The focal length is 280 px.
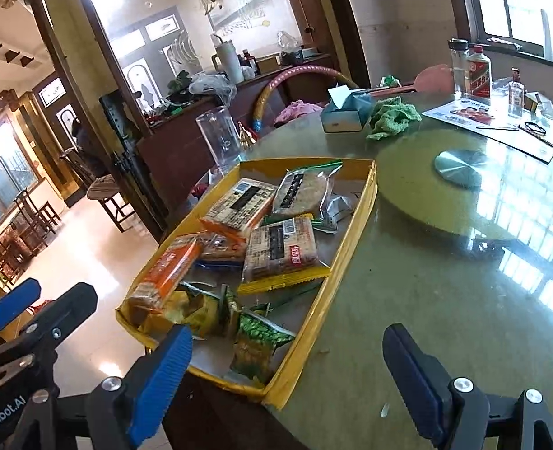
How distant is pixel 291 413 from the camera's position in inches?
8.18

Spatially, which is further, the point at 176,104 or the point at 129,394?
the point at 176,104

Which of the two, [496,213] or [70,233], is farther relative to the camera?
[70,233]

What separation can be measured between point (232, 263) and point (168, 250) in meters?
0.093

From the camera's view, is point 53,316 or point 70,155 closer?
point 53,316

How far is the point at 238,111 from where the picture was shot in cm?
139.9

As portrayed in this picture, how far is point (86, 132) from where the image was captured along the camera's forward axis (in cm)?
107.6

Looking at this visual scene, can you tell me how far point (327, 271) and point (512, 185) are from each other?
0.336m

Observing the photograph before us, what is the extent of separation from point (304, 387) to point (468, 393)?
19.7 cm

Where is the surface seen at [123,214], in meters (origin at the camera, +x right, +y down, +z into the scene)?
(-1.570, -0.138, 2.548)

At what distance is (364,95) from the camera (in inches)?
22.65

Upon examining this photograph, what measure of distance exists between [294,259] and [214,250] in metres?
0.114

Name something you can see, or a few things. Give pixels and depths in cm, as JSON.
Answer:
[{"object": "green packet", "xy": [257, 348], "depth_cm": 19.8}, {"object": "orange pack", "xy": [165, 275], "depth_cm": 28.3}, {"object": "lazy Susan hub", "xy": [461, 162], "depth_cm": 37.4}]

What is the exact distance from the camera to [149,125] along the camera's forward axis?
4.033 ft

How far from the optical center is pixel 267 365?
193 millimetres

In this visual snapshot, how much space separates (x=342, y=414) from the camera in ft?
0.637

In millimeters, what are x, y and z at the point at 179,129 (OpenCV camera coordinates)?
(-487, -489, 1285)

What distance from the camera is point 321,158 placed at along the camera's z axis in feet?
1.271
